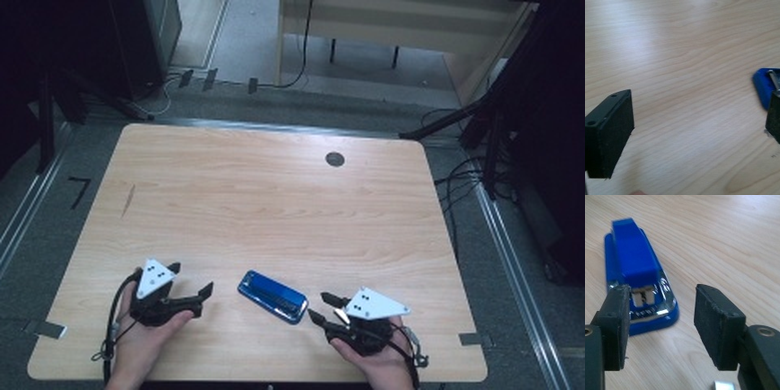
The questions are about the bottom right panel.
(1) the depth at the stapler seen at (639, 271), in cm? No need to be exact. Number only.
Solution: 13
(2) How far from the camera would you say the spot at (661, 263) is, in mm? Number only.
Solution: 209
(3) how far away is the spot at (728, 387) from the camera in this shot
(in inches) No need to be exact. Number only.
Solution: 5
